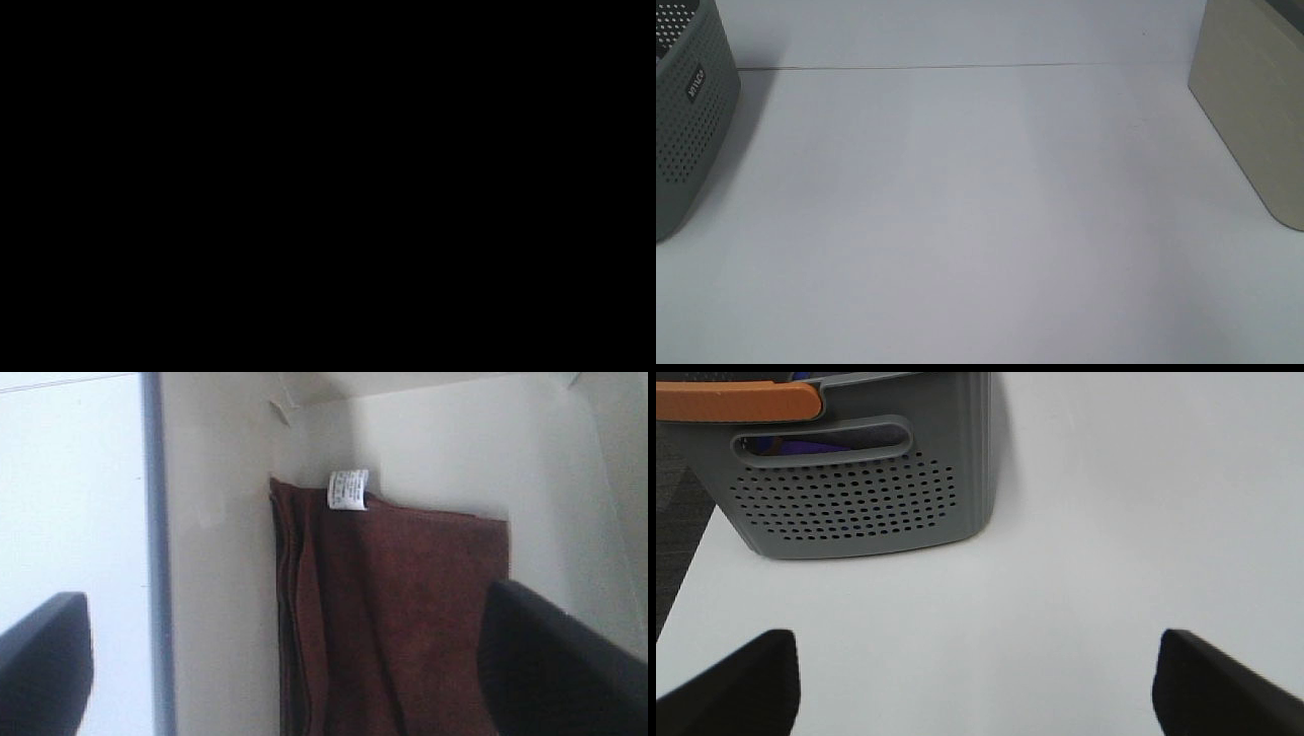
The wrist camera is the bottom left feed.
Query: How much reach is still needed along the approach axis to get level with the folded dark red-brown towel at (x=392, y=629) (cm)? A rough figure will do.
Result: 22 cm
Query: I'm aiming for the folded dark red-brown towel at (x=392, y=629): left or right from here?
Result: right
